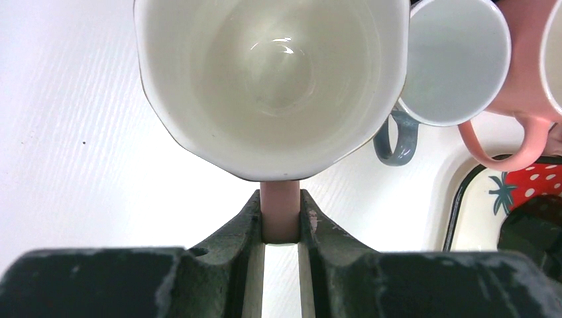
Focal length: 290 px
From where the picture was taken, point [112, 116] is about 22 cm away.
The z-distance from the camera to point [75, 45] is 21 cm.
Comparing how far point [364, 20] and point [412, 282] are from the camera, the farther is point [364, 20].
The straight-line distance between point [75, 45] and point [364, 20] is 21 cm.
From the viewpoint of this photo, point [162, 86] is 9 cm away.
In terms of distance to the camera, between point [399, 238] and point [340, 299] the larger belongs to point [399, 238].
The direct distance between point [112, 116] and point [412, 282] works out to 24 cm.
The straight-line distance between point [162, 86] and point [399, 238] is 25 cm.
